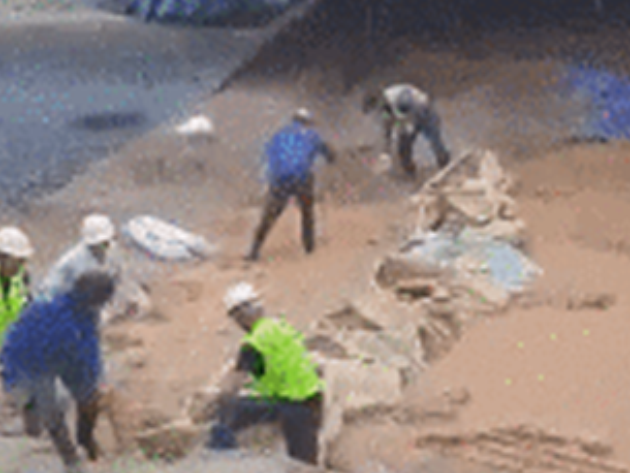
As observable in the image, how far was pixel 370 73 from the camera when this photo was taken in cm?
2035

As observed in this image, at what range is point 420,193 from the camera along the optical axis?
15.3 meters

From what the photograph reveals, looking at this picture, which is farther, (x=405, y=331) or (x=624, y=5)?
(x=624, y=5)

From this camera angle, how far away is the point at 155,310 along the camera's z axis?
518 inches

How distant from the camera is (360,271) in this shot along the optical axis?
13887 mm

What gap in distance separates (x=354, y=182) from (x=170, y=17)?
9.63 meters

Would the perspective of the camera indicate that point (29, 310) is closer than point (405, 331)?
Yes

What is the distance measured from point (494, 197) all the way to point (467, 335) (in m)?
3.34

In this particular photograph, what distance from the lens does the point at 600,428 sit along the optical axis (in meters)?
9.77

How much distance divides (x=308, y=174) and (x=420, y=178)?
2.59 meters

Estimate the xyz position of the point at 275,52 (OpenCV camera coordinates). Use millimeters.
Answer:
(-522, -2453, 21178)

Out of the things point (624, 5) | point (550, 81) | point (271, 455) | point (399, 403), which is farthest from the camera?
point (624, 5)

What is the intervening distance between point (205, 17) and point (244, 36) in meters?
1.08

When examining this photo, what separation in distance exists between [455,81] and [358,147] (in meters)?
1.95

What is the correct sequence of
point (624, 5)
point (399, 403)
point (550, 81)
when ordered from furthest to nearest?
1. point (624, 5)
2. point (550, 81)
3. point (399, 403)

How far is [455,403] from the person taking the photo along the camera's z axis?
10.1 meters

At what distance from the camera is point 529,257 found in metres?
13.4

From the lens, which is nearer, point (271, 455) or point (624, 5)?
point (271, 455)

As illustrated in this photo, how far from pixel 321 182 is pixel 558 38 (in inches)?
207

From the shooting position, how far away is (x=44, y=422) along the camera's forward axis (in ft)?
29.4

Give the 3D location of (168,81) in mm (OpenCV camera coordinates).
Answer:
(-2017, -2136, 21971)

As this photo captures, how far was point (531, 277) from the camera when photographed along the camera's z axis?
12.8 m

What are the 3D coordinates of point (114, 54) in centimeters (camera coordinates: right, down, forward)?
(-300, -273, 2393)
